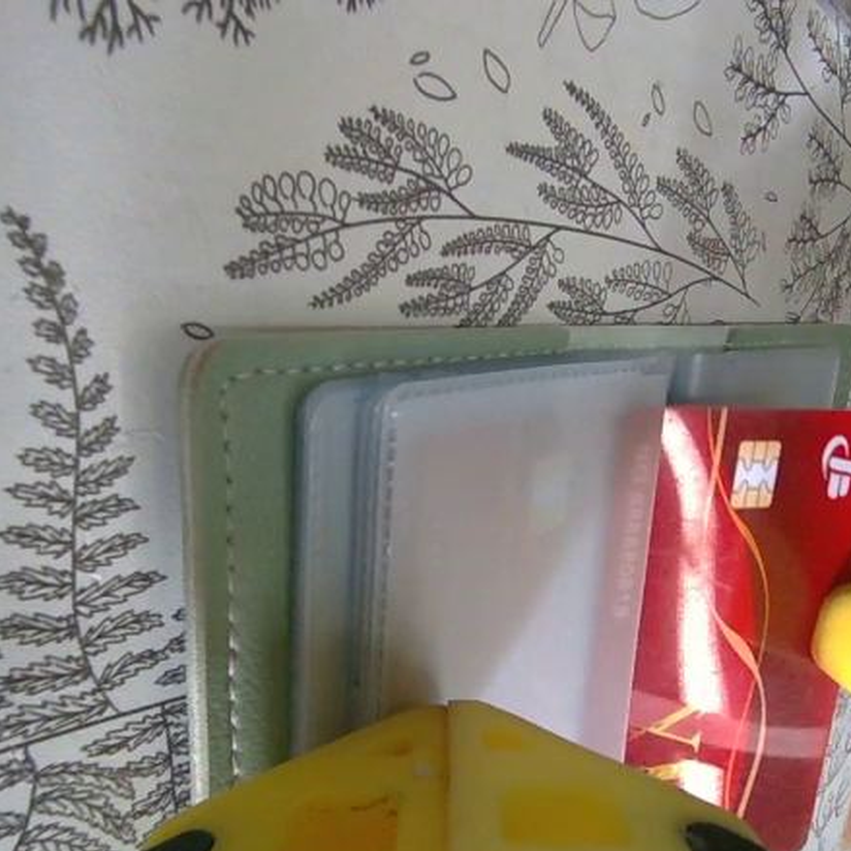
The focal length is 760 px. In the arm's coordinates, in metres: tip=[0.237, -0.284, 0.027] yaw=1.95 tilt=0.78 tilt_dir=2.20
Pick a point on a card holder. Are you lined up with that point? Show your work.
Card holder: pixel (225, 582)
Where the gripper would land if lowered vertically: (384, 701)
Error right in the image ≈ -0.024 m
Error up in the image ≈ 0.028 m
Image right, in the arm's axes = (cos(yaw), sin(yaw)) = (cos(1.95), sin(1.95)) = (-0.370, 0.929)
Image up, in the arm's axes = (-sin(yaw), cos(yaw)) = (-0.929, -0.370)
Move = error right × image right + error up × image up = -0.024 × (-0.370, 0.929) + 0.028 × (-0.929, -0.370) = (-0.017, -0.033) m
New position = tip + move = (0.237, -0.284) + (-0.017, -0.033) = (0.220, -0.317) m
Length of the move = √((-0.017)² + (-0.033)²) = 0.037 m
Lined up (within 0.02 m)? 0.037 ≥ 0.02, so no
